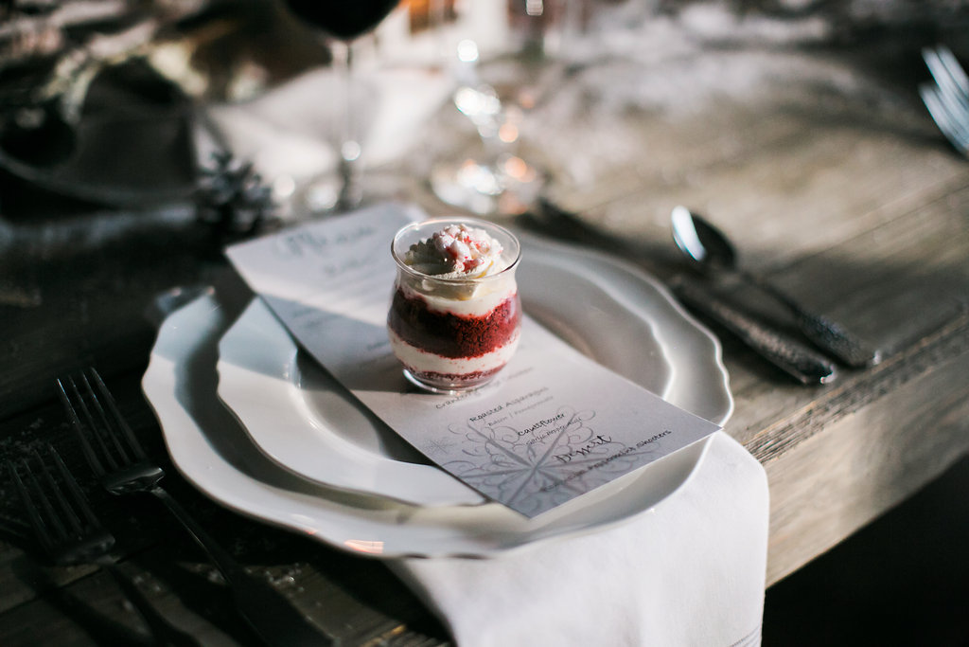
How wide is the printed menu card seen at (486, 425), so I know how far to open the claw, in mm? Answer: 108mm
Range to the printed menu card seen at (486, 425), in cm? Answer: 49cm
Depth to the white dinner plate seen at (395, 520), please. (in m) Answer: 0.43m
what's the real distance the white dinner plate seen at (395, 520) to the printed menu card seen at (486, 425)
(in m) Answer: 0.08m
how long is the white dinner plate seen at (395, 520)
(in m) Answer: 0.24m
